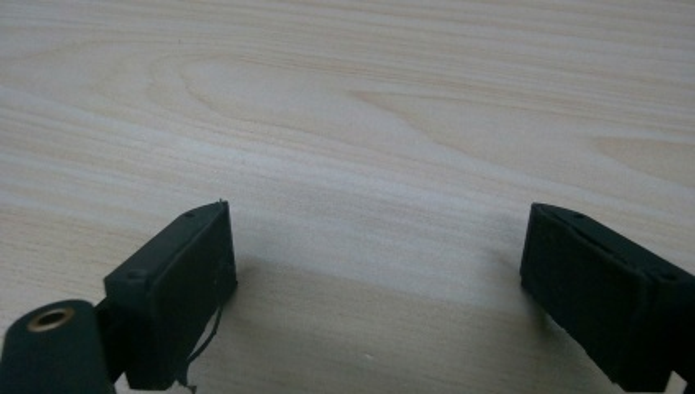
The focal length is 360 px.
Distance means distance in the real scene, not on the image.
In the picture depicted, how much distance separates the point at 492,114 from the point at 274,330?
0.347ft

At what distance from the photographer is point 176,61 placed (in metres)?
0.145

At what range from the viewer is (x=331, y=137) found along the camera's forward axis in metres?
0.127

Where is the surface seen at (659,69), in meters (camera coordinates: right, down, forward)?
(0.127, -0.051, 0.143)

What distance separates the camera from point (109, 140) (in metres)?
0.126

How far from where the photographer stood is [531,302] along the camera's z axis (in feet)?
0.326

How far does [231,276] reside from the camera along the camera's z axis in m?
0.098

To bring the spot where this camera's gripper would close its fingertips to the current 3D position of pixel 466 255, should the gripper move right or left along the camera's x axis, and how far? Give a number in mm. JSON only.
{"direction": "right", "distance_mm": 27}

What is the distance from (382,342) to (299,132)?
0.075m

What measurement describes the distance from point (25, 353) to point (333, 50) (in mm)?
135

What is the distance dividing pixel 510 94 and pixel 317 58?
0.078 meters

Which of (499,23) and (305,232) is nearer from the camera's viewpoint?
(305,232)

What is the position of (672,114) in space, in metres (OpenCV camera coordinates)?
(0.122, -0.031, 0.132)

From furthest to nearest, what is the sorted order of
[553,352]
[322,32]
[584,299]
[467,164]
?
[322,32], [467,164], [553,352], [584,299]

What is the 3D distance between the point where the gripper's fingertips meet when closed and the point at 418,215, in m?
0.014

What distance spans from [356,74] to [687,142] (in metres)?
0.122

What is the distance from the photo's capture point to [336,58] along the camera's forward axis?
14.6 centimetres

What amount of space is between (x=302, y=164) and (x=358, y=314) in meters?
0.052

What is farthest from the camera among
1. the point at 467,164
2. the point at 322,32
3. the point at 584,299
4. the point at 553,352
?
the point at 322,32

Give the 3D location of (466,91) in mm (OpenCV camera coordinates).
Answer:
(46, -41, 137)

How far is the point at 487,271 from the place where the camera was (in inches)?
4.08

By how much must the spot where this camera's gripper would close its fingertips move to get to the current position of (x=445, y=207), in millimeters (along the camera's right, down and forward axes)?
(22, -3, 1)

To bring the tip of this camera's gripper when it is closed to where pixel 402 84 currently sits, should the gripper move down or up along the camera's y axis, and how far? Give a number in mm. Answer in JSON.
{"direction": "up", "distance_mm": 50}

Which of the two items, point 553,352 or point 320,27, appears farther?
point 320,27

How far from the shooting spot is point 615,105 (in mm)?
134

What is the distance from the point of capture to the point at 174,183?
4.64 inches

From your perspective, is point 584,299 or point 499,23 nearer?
point 584,299
